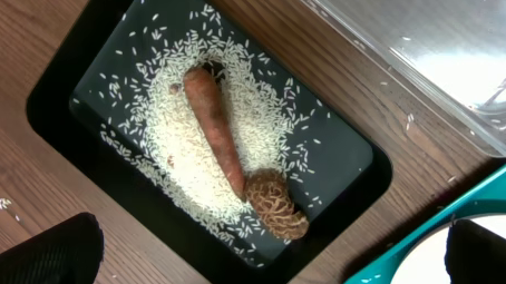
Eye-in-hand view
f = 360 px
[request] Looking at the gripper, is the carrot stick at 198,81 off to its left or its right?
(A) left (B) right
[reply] A
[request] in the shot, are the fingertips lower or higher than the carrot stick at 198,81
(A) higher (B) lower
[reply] B
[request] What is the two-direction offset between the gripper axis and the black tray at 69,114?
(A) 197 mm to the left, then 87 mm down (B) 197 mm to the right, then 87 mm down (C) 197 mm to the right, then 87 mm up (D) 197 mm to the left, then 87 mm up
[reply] A
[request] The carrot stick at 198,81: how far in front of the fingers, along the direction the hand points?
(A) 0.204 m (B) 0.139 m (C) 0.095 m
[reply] A
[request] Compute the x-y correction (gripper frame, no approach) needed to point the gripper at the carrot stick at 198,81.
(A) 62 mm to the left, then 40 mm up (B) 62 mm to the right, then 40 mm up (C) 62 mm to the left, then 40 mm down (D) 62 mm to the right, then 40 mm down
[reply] C
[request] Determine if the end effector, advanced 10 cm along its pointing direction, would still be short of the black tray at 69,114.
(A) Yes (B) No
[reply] A
